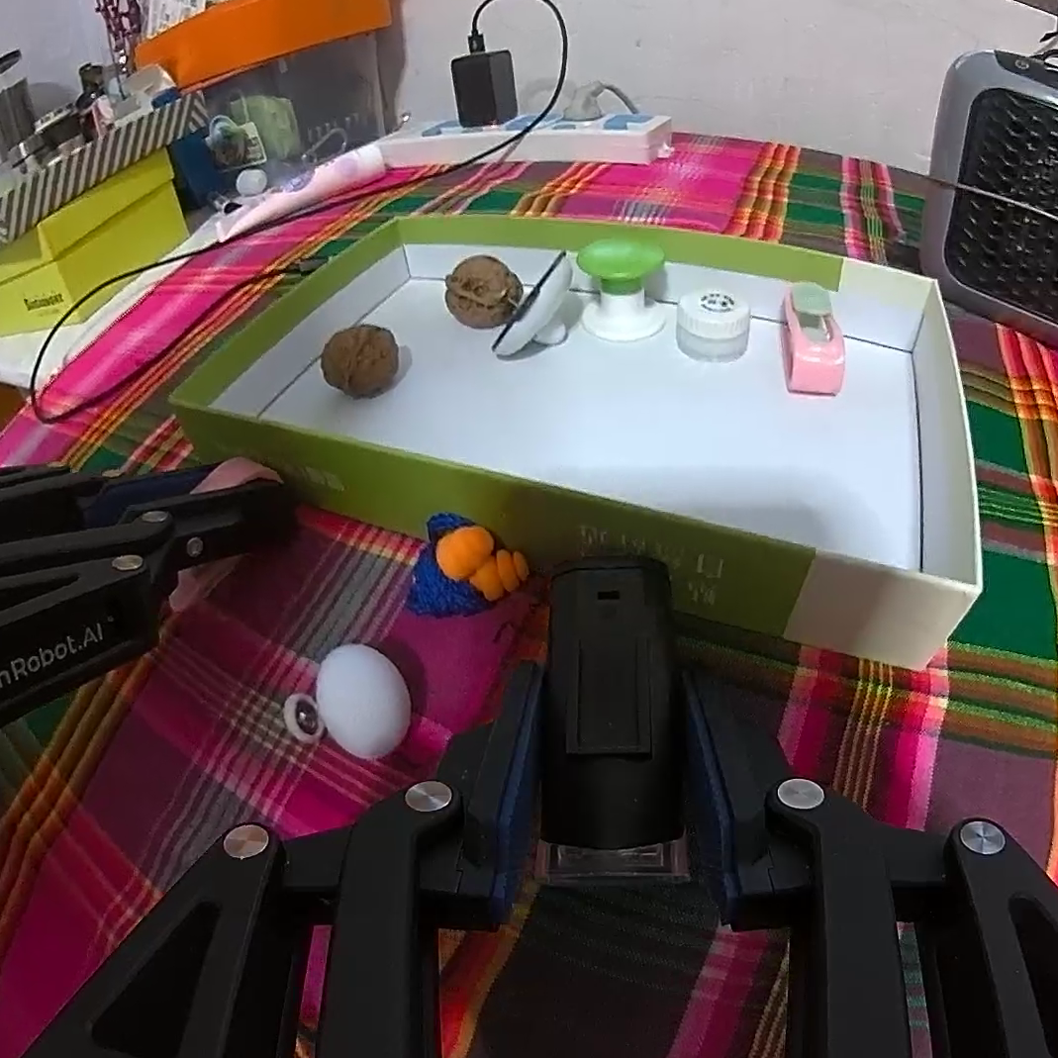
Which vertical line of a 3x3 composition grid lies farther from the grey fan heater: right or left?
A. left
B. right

A

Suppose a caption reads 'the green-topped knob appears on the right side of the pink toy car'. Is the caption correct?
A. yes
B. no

B

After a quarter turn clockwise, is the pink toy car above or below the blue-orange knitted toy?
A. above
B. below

B

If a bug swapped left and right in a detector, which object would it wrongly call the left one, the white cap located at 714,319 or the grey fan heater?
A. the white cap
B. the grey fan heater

B

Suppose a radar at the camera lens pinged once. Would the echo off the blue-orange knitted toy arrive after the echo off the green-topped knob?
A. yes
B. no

B

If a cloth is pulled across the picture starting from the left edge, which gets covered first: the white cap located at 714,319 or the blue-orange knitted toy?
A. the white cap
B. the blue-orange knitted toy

B

